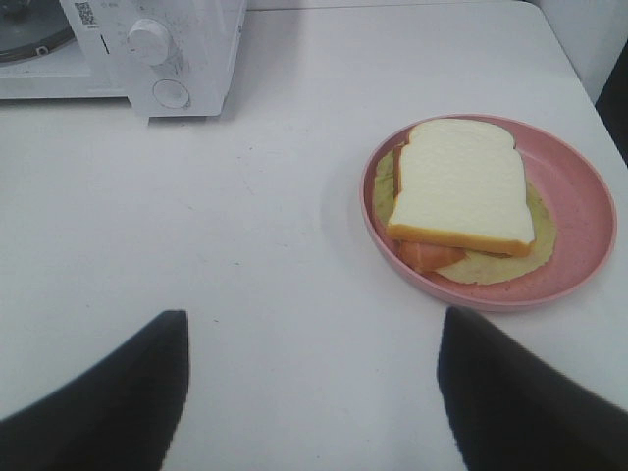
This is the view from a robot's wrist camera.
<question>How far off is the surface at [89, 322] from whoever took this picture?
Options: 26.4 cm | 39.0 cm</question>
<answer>39.0 cm</answer>
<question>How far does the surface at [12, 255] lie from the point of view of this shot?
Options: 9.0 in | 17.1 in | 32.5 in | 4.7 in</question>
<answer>17.1 in</answer>
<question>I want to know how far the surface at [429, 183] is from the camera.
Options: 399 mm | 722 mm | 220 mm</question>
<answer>399 mm</answer>
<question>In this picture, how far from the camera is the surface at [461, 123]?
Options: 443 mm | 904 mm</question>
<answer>443 mm</answer>
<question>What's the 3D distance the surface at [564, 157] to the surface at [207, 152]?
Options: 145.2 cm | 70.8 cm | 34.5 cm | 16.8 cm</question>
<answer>34.5 cm</answer>
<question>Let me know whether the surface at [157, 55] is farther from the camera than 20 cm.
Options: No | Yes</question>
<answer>Yes</answer>
